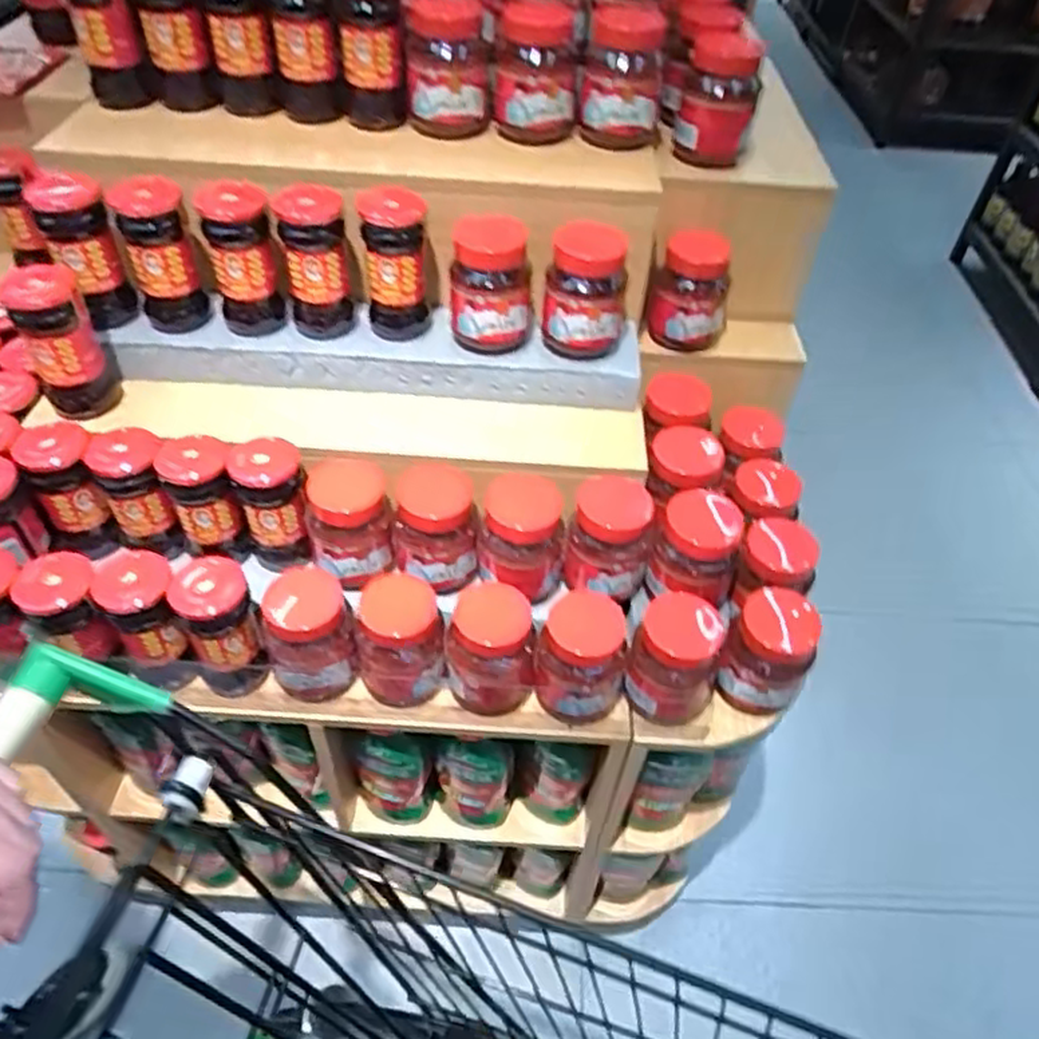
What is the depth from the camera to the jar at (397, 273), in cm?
79.0
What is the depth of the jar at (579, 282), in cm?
78.6
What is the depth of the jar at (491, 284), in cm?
78.7
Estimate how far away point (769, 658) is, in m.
0.719
